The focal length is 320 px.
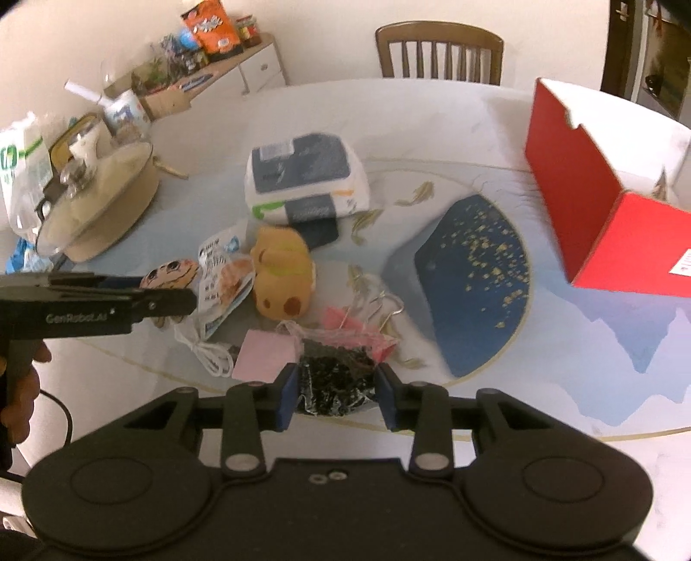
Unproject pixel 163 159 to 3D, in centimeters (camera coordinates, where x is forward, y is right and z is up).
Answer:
(49.4, -32.4, 25.2)

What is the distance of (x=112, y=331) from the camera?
128 mm

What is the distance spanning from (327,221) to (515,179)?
0.214m

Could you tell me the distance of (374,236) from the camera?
0.286m

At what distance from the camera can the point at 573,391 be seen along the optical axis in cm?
17.7

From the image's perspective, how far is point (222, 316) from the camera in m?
0.250

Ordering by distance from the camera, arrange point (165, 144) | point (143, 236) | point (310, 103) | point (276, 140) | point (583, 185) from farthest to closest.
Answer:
point (165, 144), point (310, 103), point (276, 140), point (143, 236), point (583, 185)

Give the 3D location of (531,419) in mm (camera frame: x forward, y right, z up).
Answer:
(70, 52, -33)

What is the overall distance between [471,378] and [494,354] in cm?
2.6

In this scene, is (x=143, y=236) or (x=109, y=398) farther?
(x=143, y=236)

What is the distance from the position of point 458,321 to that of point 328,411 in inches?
5.20

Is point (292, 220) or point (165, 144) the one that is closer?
point (292, 220)

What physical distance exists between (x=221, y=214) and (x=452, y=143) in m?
0.296

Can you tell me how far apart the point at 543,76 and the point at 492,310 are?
1192 mm

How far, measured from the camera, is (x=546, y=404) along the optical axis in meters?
0.178

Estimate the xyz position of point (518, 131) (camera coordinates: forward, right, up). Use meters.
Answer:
(0.354, 0.252, 0.229)

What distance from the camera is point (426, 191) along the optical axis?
0.309 metres

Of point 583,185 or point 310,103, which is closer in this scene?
point 583,185

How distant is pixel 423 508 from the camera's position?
45 mm

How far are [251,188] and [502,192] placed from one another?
10.02 inches

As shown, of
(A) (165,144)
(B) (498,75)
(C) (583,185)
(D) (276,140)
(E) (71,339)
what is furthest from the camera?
(B) (498,75)

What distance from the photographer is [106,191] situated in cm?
33.7

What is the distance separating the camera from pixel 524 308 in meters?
0.220
